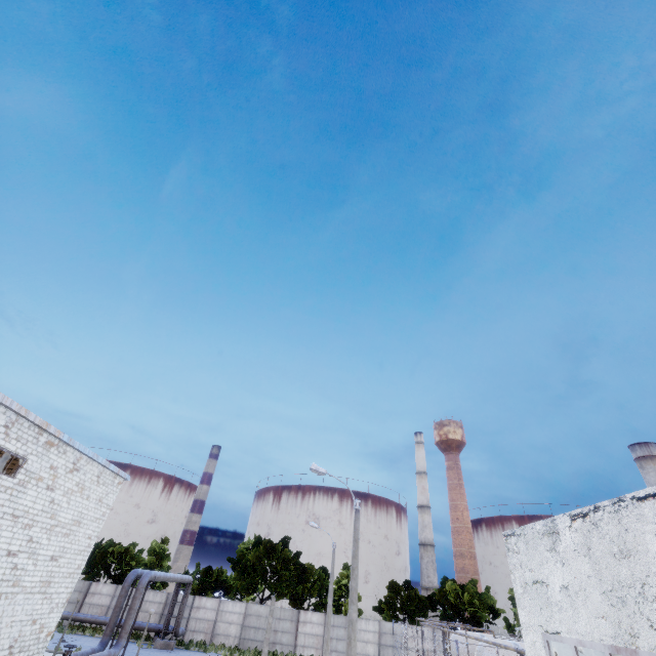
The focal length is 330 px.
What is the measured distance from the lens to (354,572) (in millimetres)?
13484

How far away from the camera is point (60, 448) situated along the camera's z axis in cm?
2028

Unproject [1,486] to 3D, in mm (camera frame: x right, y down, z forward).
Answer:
(-16687, 8095, 16766)

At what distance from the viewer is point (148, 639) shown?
1262 inches

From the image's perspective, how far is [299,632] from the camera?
34594 mm

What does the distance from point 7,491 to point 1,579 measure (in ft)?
15.7

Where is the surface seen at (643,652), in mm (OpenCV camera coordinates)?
(6772, 6970, 7047)

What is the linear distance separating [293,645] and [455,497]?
5122cm

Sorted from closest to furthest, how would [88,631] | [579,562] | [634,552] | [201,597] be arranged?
1. [634,552]
2. [579,562]
3. [88,631]
4. [201,597]

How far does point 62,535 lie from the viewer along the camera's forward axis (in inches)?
832

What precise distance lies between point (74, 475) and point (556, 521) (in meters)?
26.7

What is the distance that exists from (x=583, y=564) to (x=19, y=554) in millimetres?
26535

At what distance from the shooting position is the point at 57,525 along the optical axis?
2072 centimetres

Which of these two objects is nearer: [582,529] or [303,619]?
[582,529]

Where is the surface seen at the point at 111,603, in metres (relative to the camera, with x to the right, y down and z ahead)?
(-23.36, 29.66, 35.34)

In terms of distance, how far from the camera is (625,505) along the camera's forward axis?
7.78 m

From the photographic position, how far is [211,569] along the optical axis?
39.6m

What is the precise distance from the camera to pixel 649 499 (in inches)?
285

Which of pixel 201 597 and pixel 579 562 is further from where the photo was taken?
pixel 201 597

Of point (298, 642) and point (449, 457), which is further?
point (449, 457)

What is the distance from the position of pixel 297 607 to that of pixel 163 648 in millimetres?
16948

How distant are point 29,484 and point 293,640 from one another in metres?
31.5

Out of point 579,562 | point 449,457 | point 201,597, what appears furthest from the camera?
point 449,457
